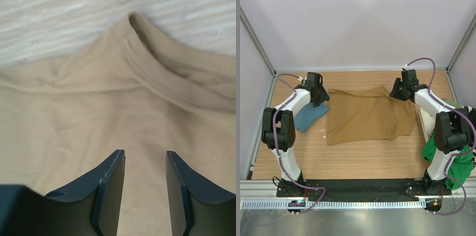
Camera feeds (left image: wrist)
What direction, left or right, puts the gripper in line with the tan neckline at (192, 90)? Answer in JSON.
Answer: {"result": "right"}
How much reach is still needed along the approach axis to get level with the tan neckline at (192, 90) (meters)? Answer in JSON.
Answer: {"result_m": 0.104}
